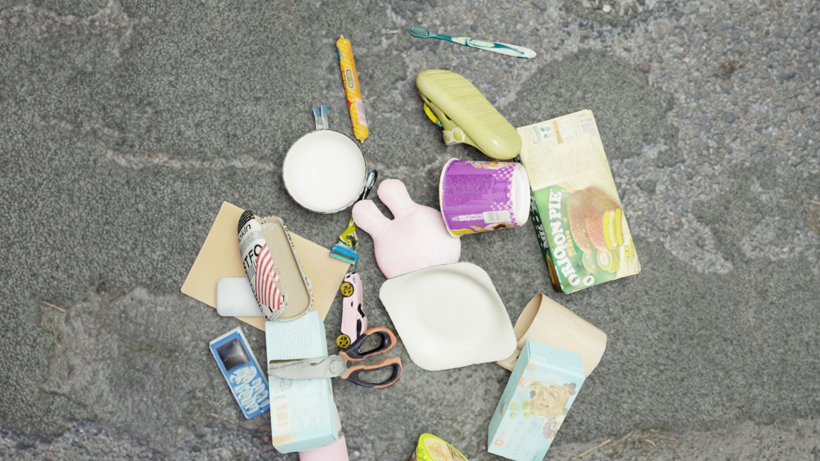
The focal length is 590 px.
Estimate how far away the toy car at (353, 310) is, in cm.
82.5
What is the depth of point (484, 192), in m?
0.74
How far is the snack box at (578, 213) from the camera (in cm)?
83.1
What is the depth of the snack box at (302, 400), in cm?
78.0
